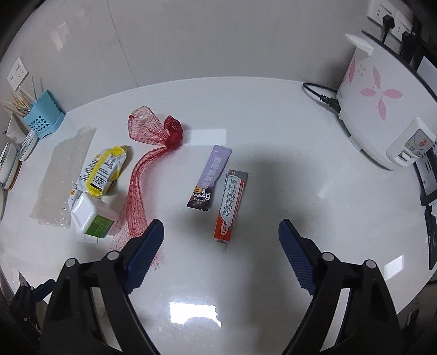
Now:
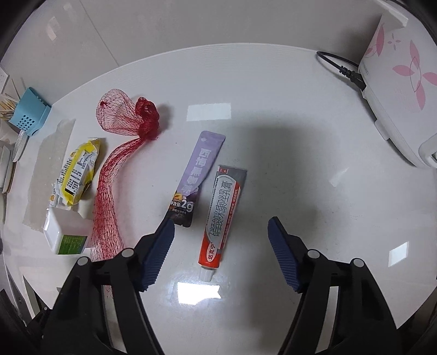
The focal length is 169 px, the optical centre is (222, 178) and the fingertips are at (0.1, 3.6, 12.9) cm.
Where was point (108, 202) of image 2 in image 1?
[137, 194]
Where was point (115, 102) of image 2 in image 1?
[141, 117]
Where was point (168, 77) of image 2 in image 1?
[184, 101]
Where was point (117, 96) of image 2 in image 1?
[144, 112]
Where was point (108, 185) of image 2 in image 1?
[137, 181]
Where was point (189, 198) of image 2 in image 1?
[207, 190]
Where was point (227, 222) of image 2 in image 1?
[235, 207]
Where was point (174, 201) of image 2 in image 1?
[195, 193]
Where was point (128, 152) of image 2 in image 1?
[156, 157]
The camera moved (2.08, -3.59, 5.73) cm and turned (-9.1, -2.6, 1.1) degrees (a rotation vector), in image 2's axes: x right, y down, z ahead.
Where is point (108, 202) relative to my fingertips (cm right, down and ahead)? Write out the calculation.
Match in image 1: (137, 194)
Lens distortion: too large to triangulate
Estimated depth ≈ 15.1 cm
Right of the camera ≈ -12.3 cm
Down from the camera ≈ 2.6 cm
Offset = (right, down, depth) − fingertips = (-12.3, 2.6, 15.1) − (0.1, 3.6, 12.9) = (-12.4, -1.0, 2.2) cm
Between the fingers? no
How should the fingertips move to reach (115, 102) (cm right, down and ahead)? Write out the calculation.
Match in image 1: (141, 117)
Lens distortion: too large to triangulate
Estimated depth ≈ 18.4 cm
Right of the camera ≈ -15.0 cm
Down from the camera ≈ -10.7 cm
Offset = (right, down, depth) − fingertips = (-15.0, -10.7, 18.4) − (0.1, 3.6, 12.9) = (-15.1, -14.3, 5.5) cm
Between the fingers? no
